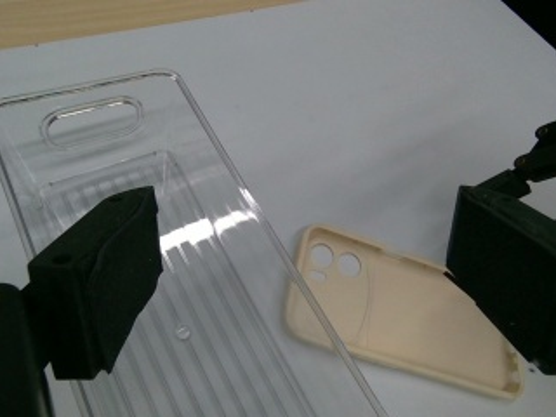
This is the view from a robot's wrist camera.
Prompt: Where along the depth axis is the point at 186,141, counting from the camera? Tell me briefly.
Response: It's roughly 28.4 cm from the lens.

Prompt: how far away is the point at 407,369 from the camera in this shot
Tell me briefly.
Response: Approximately 24.2 cm.

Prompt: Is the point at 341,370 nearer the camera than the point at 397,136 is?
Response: yes

